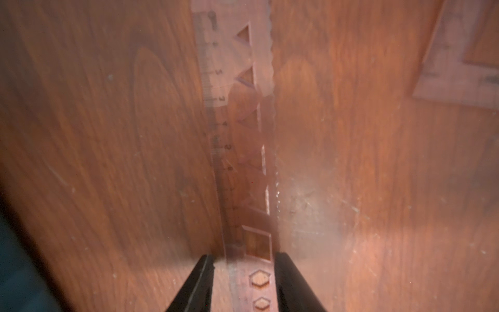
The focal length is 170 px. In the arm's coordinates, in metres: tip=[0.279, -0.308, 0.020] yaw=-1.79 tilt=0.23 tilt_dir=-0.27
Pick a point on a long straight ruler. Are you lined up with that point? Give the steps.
Long straight ruler: at (231, 23)
Where the gripper would land: (246, 248)
Offset right in the image ≈ -0.006 m
Offset up in the image ≈ 0.106 m
Image right, in the arm's axes = (cos(yaw), sin(yaw)) = (cos(-1.79), sin(-1.79)) = (-0.217, -0.976)
Image up, in the arm's axes = (-sin(yaw), cos(yaw)) = (0.976, -0.217)
Move = offset right × image right + offset up × image up = -0.006 × (-0.217, -0.976) + 0.106 × (0.976, -0.217) = (0.105, -0.017) m
New position = tip + move = (0.279, -0.308) + (0.105, -0.017) = (0.384, -0.325) m
Distance to move = √(0.105² + (-0.017)²) = 0.106 m
Lined up (within 0.02 m)? 0.106 ≥ 0.02, so no
